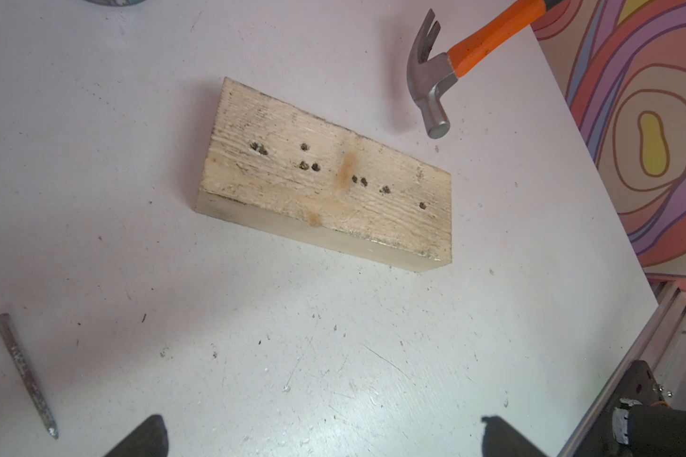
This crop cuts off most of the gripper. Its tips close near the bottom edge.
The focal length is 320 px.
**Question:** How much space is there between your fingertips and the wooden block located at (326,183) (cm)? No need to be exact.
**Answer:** Approx. 16 centimeters

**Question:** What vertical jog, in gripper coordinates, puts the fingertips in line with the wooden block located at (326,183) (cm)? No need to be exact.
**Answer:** 3 centimeters up

